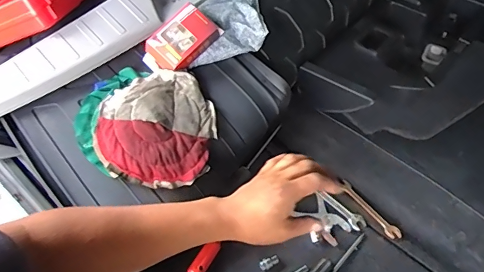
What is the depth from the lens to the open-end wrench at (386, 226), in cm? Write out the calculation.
Edges: (342, 182), (402, 237)
Real size across the line of sight ≈ 14.2 cm
Apparent size = √((402 - 342)² + (237 - 182)²) = 81 px
Focal length ≈ 410 px
Depth = focal length · real size / apparent size = 410 · 14.2 / 81 = 71.9 cm
